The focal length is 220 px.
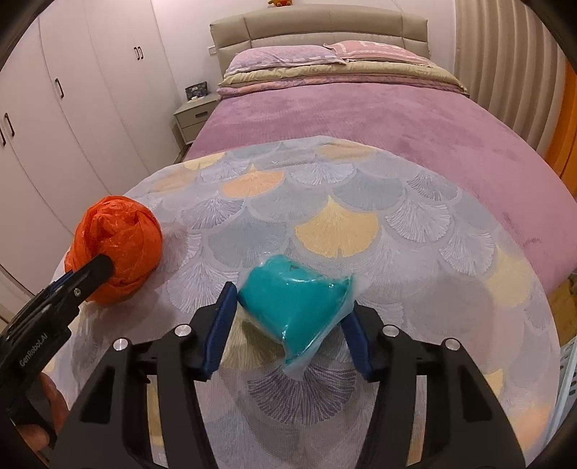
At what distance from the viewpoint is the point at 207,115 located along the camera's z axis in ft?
5.242

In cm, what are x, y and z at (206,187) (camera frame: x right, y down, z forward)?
(-8.1, -4.7, 20.9)

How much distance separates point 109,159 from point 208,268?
129.9cm

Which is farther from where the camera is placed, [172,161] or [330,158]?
[172,161]

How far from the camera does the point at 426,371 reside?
6.0cm

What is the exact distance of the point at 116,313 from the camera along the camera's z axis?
5.34 inches

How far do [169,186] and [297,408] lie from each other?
24.3 centimetres

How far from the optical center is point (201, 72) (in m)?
1.574

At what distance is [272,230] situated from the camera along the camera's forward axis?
16.2 cm

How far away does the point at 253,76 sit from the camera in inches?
41.35

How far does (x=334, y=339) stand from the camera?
0.112 metres

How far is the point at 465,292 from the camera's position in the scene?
11.0cm

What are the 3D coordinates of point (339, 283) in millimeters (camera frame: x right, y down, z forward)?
(24, 23, 101)

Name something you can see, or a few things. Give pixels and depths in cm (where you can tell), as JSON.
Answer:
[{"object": "purple bed", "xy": [361, 119], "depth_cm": 68.5}, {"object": "orange bag", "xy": [115, 238], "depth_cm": 11.9}, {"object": "teal packet", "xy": [289, 289], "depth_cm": 10.4}, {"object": "pale basket", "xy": [568, 379]}]

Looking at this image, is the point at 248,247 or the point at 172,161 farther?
the point at 172,161

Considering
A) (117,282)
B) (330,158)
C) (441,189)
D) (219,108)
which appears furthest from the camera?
(219,108)

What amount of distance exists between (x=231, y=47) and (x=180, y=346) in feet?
6.565

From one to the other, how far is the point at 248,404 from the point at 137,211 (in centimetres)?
14.8
